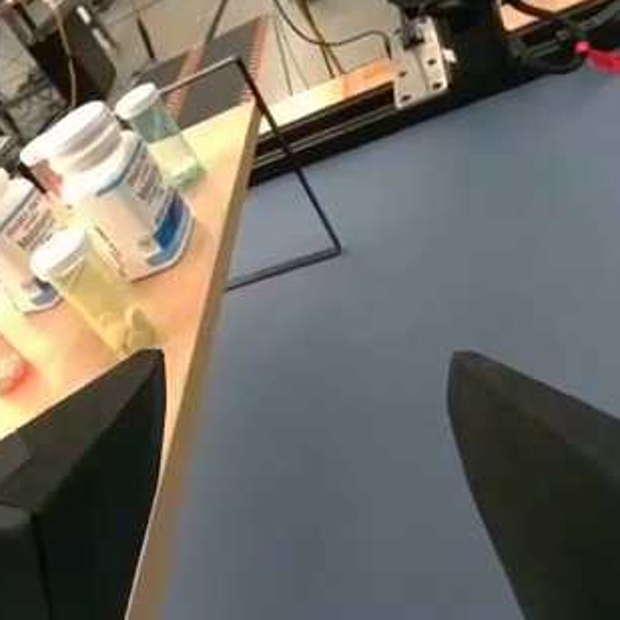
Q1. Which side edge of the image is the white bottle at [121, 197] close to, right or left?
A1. left

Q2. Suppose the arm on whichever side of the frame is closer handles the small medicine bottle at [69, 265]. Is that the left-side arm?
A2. yes

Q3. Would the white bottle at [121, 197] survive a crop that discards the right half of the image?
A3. yes

